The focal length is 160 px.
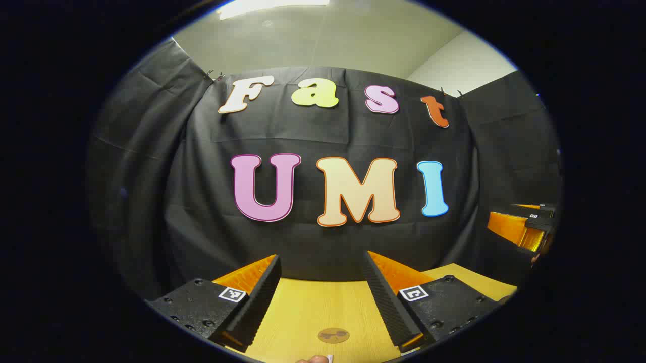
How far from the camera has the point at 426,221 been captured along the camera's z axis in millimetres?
527

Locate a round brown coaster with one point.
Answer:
(333, 336)

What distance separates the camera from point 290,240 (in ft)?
1.714

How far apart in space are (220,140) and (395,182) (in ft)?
2.299

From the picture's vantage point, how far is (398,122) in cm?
56.3

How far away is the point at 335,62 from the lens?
1138 millimetres

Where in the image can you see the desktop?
[303, 312]

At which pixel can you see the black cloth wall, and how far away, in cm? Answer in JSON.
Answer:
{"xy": [323, 237], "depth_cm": 52.5}

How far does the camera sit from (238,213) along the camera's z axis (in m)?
0.523

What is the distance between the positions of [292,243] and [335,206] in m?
0.210

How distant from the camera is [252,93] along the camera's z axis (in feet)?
1.896

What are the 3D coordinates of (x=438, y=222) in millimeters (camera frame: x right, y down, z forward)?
(481, 180, 521)

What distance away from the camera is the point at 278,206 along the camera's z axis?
20.49 inches

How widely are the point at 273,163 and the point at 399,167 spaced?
0.450 metres

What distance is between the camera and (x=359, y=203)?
526mm

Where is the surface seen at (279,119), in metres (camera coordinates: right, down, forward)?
(-0.160, -0.279, 0.550)

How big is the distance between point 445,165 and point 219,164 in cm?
93.1
